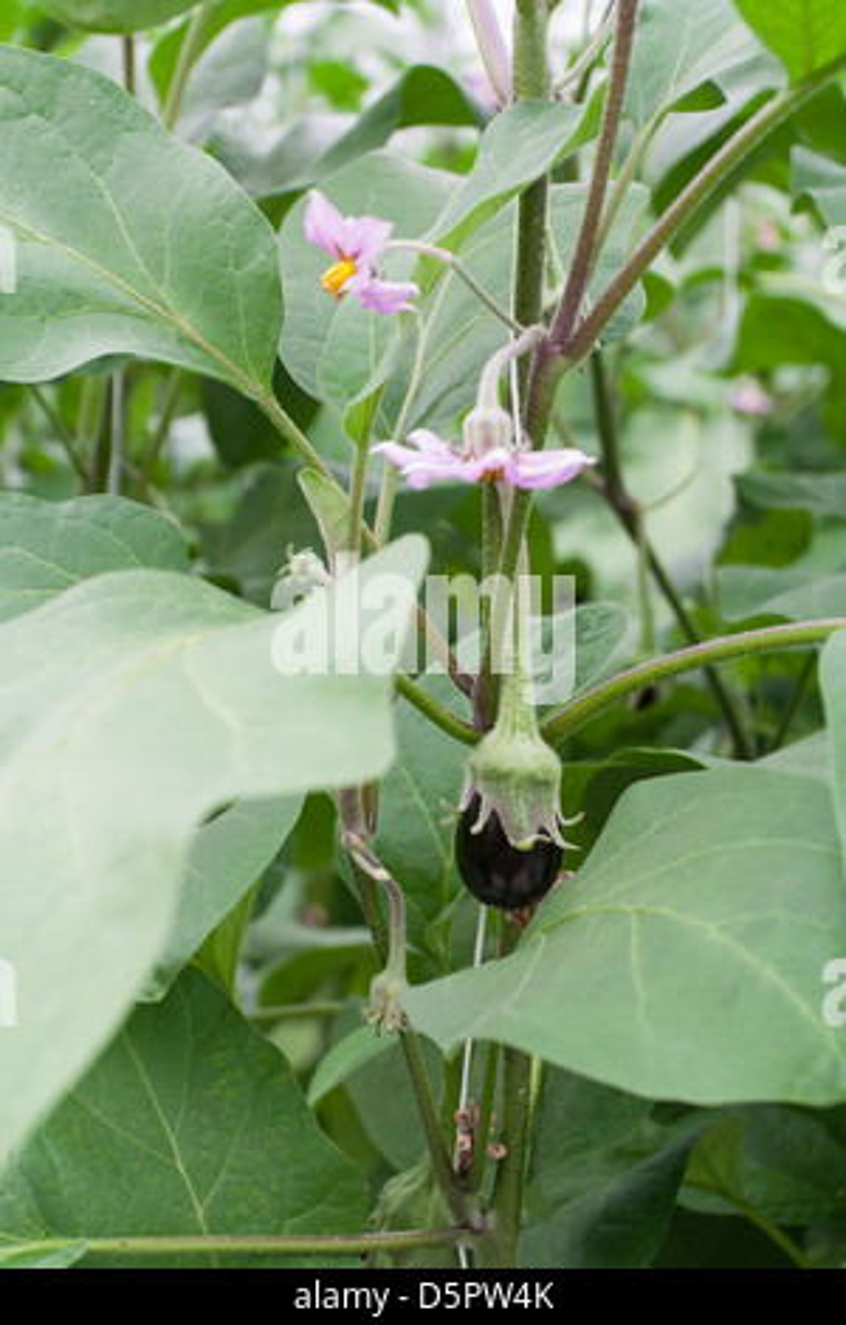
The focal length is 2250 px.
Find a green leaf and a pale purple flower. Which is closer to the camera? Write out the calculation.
Green leaf: pixel (221, 878), depth ≈ 48.7 cm
Pale purple flower: pixel (480, 463), depth ≈ 42.2 cm
Depths: 42.2 < 48.7
Closer to the camera: pale purple flower
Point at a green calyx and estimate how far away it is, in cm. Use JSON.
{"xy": [517, 773], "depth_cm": 45.1}
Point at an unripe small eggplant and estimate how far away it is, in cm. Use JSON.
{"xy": [503, 864], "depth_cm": 46.2}
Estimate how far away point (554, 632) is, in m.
0.548
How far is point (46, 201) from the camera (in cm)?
50.0
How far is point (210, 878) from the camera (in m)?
0.489
